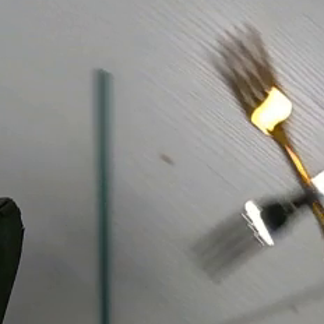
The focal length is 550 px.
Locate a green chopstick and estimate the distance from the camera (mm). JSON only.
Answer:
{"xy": [101, 222], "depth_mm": 340}

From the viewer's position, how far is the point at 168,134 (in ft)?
1.109

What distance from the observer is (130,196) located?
1.114 ft

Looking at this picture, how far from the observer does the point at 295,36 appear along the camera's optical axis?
0.336m

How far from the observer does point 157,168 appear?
1.111 ft

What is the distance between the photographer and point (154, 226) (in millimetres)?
340

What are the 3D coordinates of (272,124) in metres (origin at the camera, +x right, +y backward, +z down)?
(0.069, -0.336, -0.023)

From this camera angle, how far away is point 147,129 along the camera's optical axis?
33.8 centimetres

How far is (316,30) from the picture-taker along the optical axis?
33.5 centimetres

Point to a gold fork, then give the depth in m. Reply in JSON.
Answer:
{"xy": [274, 123], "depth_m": 0.336}

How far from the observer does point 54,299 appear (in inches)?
13.46

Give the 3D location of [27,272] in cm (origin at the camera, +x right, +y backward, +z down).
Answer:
(-8.2, -34.2, 6.8)

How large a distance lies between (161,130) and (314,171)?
99 millimetres

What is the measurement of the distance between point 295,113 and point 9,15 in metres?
0.186

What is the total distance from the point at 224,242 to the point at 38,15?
0.180 m

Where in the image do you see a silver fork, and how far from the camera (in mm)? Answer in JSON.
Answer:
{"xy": [242, 235], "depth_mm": 339}

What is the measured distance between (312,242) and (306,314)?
46 mm
